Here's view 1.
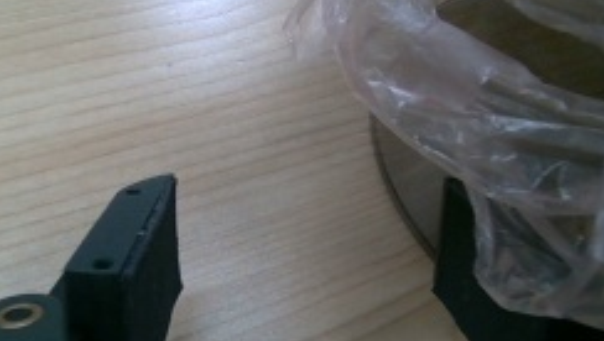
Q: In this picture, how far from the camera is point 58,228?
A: Maybe 12.6 cm.
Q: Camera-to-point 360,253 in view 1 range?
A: About 13.2 cm.
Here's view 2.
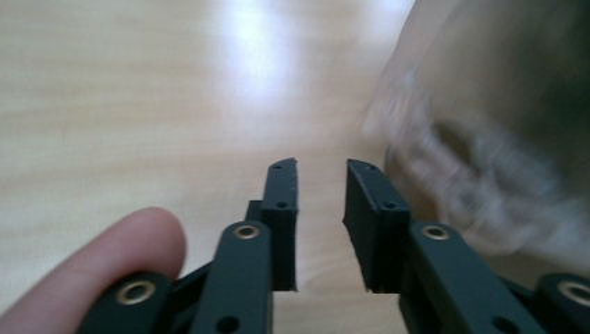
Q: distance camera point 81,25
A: It's about 22.0 cm away.
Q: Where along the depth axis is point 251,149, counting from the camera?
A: The camera is 18.3 cm from point 251,149.
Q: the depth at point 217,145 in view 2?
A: Close to 17.9 cm.
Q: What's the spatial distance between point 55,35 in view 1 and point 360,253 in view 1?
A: Around 11.4 cm.
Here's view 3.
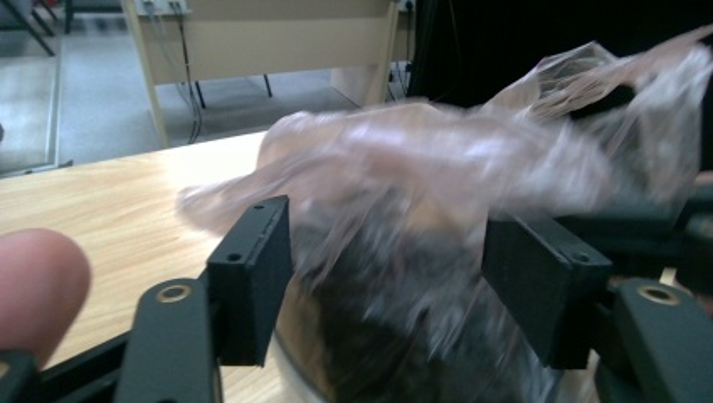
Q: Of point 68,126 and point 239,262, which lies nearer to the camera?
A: The nearer one is point 239,262.
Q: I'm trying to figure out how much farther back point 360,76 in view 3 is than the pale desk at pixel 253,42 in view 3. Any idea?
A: Around 62.6 cm deeper.
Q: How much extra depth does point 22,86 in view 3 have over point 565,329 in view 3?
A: Something like 195.6 cm.
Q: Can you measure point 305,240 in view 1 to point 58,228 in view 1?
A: Just about 6.0 cm.
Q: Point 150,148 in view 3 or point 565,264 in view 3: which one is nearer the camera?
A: That's point 565,264 in view 3.
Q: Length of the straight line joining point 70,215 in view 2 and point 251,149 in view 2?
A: Straight line: 9.5 cm.
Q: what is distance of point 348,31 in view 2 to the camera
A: Around 30.5 cm.
